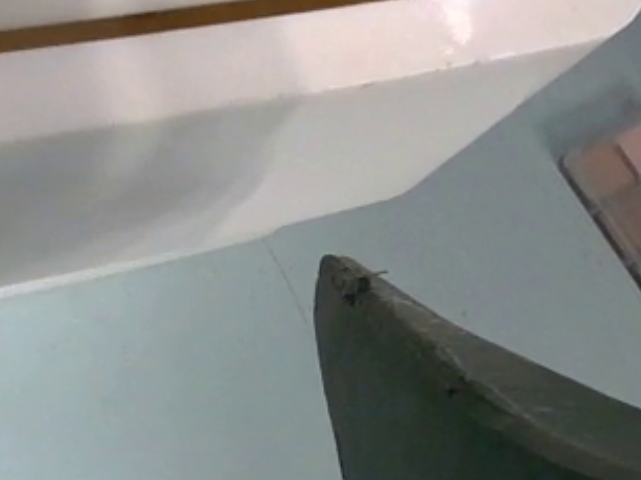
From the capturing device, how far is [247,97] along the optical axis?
0.436ft

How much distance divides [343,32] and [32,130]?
50 millimetres

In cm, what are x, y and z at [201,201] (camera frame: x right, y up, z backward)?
(-2.3, 0.8, -17.5)

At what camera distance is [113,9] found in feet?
0.405

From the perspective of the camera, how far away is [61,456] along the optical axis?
24.7 cm

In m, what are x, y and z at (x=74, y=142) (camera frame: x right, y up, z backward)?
(-0.035, 0.014, -0.125)

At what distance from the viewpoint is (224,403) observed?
0.890 feet

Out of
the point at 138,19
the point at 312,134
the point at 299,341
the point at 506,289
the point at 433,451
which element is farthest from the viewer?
the point at 506,289

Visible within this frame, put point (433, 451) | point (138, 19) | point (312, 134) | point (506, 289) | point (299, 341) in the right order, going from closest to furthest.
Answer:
point (433, 451), point (138, 19), point (312, 134), point (299, 341), point (506, 289)

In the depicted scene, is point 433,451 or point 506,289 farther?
point 506,289

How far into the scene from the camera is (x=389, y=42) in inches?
5.63

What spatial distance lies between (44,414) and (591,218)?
0.208m

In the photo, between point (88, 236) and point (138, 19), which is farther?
point (88, 236)

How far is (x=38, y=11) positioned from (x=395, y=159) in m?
0.088

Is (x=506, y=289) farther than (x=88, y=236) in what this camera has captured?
Yes

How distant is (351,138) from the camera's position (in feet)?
0.542

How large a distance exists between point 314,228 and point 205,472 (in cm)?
8.7

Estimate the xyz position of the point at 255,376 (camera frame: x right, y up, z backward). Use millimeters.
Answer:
(-21, -41, -278)

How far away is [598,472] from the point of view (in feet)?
0.235

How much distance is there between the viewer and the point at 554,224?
34.2 centimetres

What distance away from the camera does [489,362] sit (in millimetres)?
106

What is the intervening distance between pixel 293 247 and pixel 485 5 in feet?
0.511

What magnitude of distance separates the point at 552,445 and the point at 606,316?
0.267 m
